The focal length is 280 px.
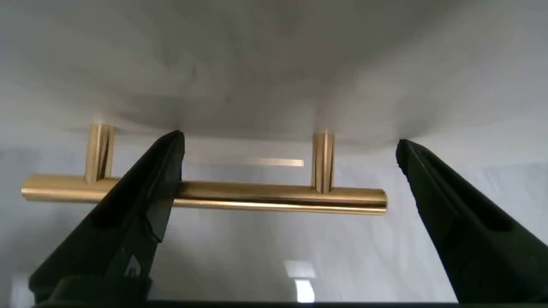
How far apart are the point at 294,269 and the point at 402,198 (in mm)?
238

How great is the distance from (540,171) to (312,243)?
473mm

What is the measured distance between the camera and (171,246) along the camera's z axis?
1.635 feet

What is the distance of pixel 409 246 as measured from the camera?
51.8 cm

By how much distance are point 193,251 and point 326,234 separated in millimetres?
241

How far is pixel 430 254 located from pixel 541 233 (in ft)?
0.745

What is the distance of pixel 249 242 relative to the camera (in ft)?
1.655

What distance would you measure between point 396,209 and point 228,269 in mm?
328

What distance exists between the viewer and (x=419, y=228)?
1.712ft

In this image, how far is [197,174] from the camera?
49.4 cm

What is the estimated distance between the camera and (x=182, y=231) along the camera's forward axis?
501 mm

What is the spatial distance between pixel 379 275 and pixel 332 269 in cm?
8.8

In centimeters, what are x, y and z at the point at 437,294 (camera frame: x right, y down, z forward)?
(30.4, 25.9, 51.0)

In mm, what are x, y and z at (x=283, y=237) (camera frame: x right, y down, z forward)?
(22, 151, 507)

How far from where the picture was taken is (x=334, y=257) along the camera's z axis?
508 millimetres

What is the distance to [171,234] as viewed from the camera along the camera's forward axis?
1.636 ft

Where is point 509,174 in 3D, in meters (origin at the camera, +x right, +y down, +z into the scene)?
(0.463, 0.040, 0.542)

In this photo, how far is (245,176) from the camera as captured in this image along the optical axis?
1.653 ft
